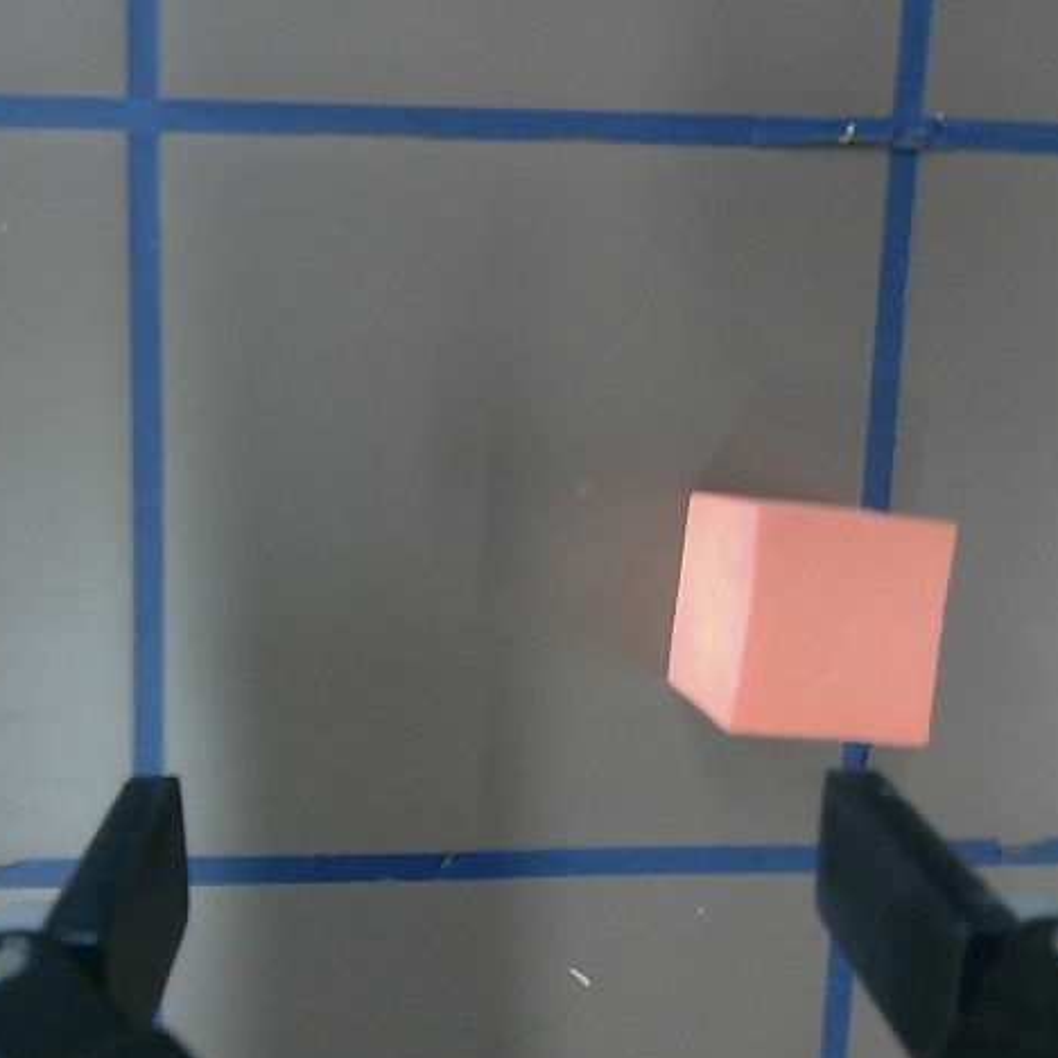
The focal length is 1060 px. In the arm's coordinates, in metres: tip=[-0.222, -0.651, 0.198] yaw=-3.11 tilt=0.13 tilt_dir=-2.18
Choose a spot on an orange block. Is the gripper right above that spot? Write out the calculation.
Orange block: pixel (808, 604)
Going straight down, the gripper lands at: (426, 603)
Gap right in the image ≈ 0.101 m
Gap up in the image ≈ 0.007 m
Image right, in the arm's axes = (cos(yaw), sin(yaw)) = (cos(-3.11), sin(-3.11)) = (-1.000, -0.032)
Image up, in the arm's axes = (-sin(yaw), cos(yaw)) = (0.032, -1.000)
Move = gap right × image right + gap up × image up = 0.101 × (-1.000, -0.032) + 0.007 × (0.032, -1.000) = (-0.101, -0.010) m
Goal = tip + move = (-0.222, -0.651) + (-0.101, -0.010) = (-0.323, -0.661) m
Length of the move = √((-0.101)² + (-0.010)²) = 0.101 m
Lined up (within 0.02 m)? 0.101 ≥ 0.02, so no
